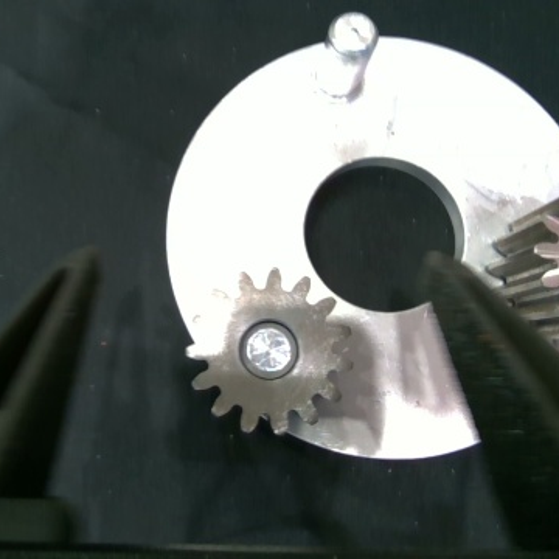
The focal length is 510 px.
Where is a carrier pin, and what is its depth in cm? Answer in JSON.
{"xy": [264, 348], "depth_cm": 13.9}
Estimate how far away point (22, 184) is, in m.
0.173
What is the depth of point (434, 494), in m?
0.154
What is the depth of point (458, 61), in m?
0.168
